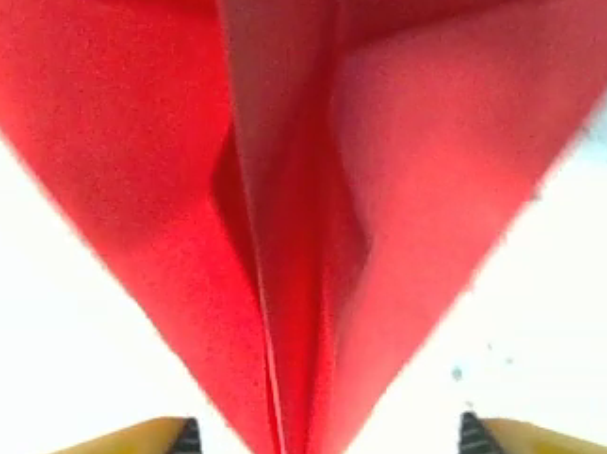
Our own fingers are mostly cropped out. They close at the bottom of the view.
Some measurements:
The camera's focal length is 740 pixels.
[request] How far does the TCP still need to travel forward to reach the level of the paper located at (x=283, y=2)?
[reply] About 18 mm, forward only.
